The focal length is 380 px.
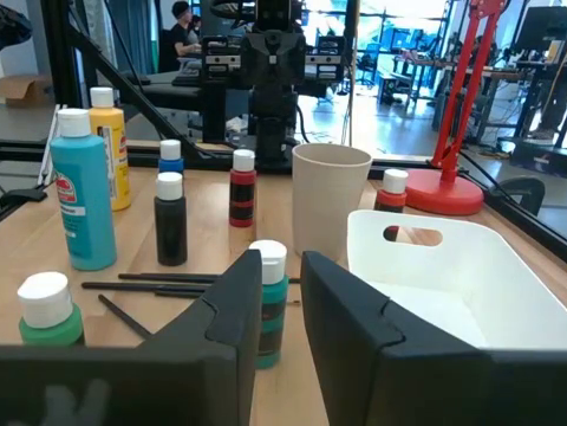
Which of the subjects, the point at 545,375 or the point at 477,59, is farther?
the point at 477,59

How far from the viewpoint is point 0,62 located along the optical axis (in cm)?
462.8

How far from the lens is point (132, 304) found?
1.144 feet

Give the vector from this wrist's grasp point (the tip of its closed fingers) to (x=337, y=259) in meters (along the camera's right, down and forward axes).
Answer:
(0.062, 0.037, 0.353)

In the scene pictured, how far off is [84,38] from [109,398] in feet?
2.34

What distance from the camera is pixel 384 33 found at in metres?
5.12

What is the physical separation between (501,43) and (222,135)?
441.7cm

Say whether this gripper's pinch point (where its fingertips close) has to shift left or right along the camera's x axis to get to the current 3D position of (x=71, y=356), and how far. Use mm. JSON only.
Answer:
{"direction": "left", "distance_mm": 20}

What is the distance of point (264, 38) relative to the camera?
47.4 cm

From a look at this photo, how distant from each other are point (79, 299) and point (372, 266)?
30.4 cm

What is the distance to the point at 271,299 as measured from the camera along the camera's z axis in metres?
0.28

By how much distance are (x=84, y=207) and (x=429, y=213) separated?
0.49 meters

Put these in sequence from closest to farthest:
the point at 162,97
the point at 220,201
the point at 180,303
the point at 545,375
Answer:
the point at 545,375, the point at 180,303, the point at 220,201, the point at 162,97

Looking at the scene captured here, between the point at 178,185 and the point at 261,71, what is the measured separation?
18.4 centimetres

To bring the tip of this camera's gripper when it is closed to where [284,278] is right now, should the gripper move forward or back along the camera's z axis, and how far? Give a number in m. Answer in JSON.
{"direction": "forward", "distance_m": 0.175}

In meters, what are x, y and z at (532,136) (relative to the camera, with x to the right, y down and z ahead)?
(2.608, -0.802, 4.248)

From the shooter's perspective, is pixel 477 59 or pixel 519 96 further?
pixel 519 96

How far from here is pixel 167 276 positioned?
0.39 metres

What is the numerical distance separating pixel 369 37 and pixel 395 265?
212.13 inches

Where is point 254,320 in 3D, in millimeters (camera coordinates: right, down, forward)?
(-6, 21, 76)

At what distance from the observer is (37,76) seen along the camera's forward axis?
15.801 ft

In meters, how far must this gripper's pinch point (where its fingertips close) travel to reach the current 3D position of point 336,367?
0.04

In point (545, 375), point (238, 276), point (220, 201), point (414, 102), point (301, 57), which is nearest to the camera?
point (545, 375)

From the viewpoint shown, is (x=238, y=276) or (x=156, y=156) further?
(x=156, y=156)

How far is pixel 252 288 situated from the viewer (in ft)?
0.26

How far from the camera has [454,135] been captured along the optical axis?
2.197 feet

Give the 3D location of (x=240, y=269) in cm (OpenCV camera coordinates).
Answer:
(-1.0, 1.3, 9.0)
